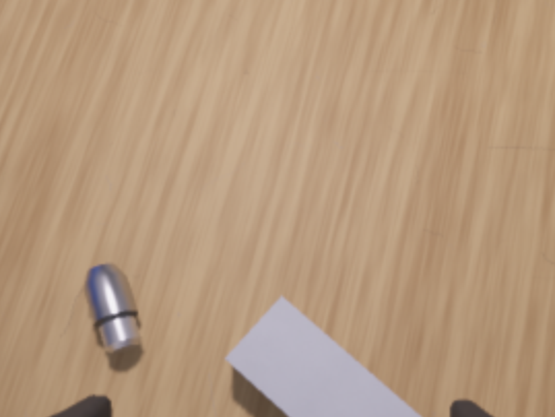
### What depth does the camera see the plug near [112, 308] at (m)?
Its depth is about 0.27 m.

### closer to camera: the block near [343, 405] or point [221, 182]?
Looks like the block near [343, 405].

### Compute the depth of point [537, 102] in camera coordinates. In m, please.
Depth: 0.32 m.

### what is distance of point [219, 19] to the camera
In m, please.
Point [219, 19] sits about 0.34 m away.

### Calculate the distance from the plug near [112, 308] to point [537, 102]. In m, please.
I get 0.23 m.

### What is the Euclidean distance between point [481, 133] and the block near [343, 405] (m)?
About 0.15 m.

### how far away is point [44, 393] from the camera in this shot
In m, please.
About 0.28 m.

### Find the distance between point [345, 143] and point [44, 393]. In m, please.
Around 0.18 m.

